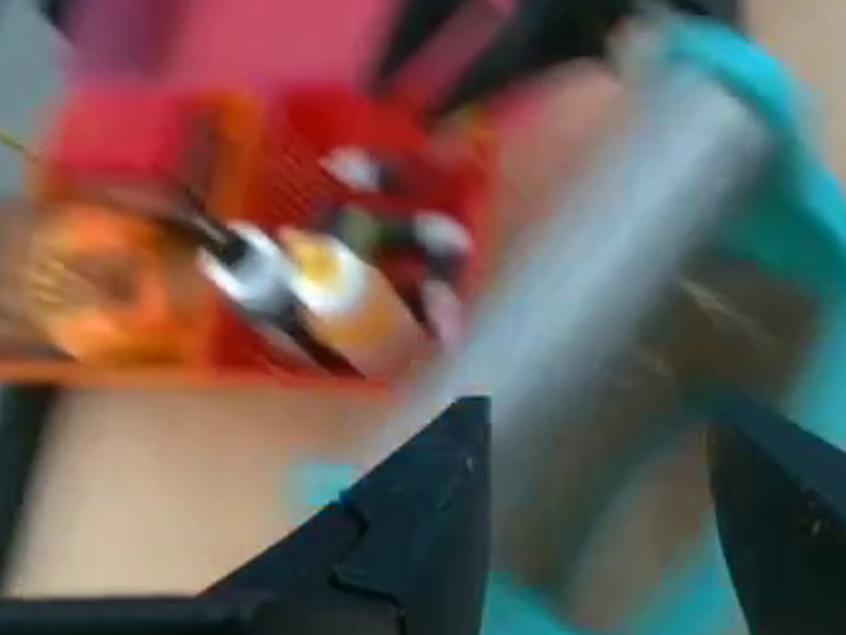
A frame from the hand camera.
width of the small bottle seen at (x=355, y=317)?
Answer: Probably around 3.6 centimetres.
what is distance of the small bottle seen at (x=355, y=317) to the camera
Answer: About 31.7 centimetres.
